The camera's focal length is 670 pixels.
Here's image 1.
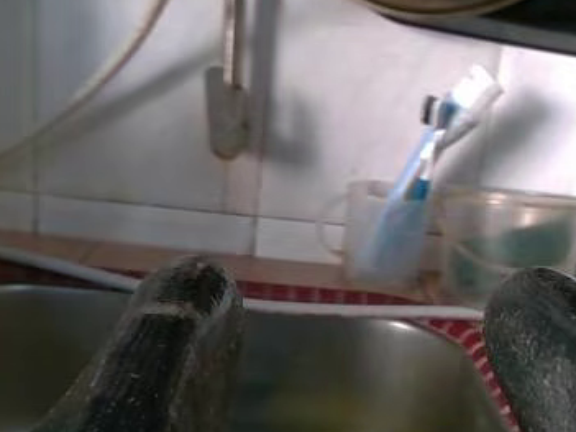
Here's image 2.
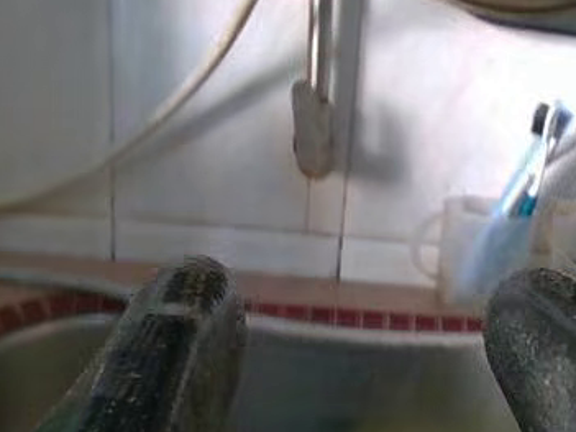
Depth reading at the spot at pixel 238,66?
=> roughly 50.6 centimeters
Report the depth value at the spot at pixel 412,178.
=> roughly 51.8 centimeters
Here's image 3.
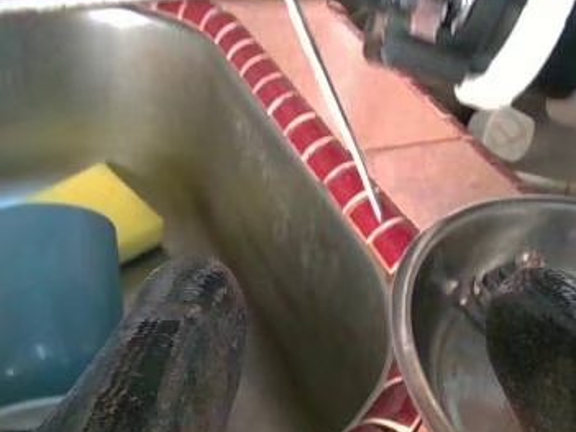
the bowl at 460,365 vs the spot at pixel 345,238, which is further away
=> the spot at pixel 345,238
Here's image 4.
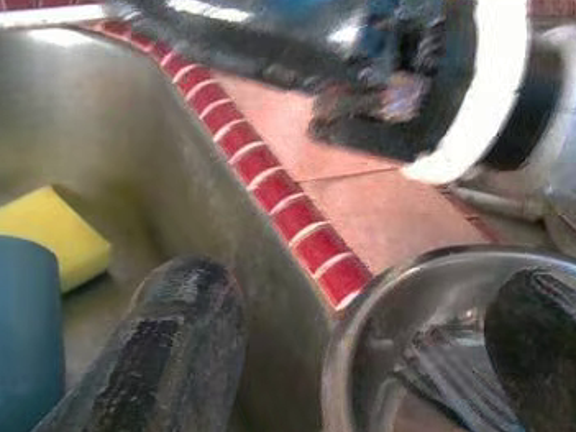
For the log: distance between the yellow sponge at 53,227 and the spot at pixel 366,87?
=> roughly 29.1 centimeters
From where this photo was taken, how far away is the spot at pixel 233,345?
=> roughly 9.6 centimeters
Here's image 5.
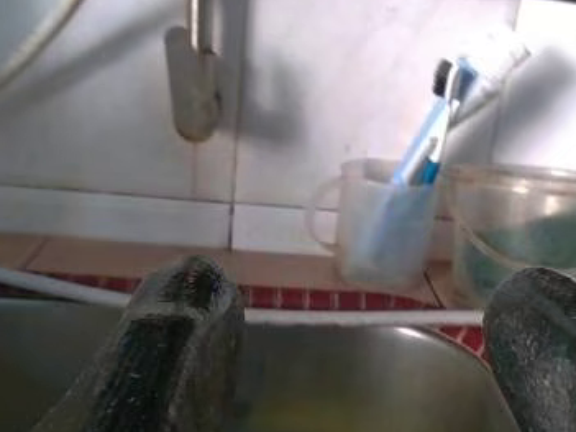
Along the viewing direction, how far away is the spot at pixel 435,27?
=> roughly 45.7 centimeters
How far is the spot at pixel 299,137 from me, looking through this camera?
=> roughly 47.7 centimeters
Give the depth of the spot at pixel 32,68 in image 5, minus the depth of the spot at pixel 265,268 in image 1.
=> -10.1 centimeters
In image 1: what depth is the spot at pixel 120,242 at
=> roughly 57.7 centimeters
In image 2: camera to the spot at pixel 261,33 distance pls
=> roughly 49.9 centimeters
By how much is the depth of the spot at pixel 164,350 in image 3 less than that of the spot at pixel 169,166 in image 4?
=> 29.1 centimeters
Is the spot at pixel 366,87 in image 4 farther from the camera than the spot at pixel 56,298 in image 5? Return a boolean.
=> false
